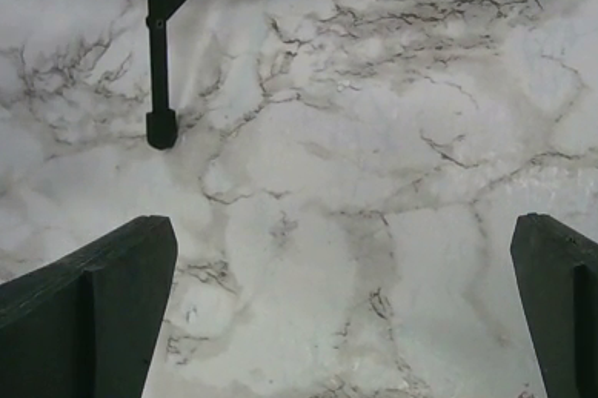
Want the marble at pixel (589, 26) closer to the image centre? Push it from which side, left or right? right
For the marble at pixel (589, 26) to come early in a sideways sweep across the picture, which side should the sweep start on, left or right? right
